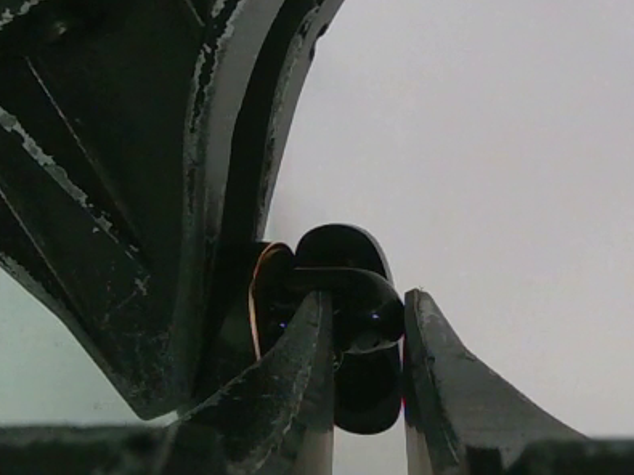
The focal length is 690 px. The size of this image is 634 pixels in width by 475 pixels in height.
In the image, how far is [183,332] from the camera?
0.440ft

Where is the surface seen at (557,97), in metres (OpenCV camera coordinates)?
(0.227, -0.132, 0.632)

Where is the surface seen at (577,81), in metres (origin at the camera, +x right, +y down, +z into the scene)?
(0.244, -0.147, 0.626)

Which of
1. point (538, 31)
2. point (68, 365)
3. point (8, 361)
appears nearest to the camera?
point (8, 361)

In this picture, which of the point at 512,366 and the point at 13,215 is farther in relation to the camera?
the point at 512,366

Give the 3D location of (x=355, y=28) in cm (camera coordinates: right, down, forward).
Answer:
(4.2, -22.1, 72.4)

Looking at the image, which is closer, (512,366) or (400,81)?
(512,366)

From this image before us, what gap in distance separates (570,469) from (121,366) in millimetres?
119

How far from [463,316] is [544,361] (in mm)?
86

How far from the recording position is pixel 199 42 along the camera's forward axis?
10.5 centimetres

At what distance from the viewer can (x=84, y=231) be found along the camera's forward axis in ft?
0.417

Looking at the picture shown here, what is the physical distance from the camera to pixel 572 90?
2.057ft

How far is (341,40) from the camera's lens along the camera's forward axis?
729 mm

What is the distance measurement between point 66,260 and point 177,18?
0.051 meters

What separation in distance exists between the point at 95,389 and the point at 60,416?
0.116 ft

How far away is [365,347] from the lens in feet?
0.466

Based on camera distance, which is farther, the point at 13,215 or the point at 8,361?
the point at 8,361

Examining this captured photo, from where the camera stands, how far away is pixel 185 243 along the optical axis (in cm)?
12.5

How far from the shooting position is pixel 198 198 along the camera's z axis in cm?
12.0

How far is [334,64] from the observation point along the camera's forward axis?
730 mm

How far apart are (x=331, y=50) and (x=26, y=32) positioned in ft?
2.128

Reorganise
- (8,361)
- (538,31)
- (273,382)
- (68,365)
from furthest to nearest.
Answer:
(538,31) → (68,365) → (8,361) → (273,382)

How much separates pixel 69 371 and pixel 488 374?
443 millimetres
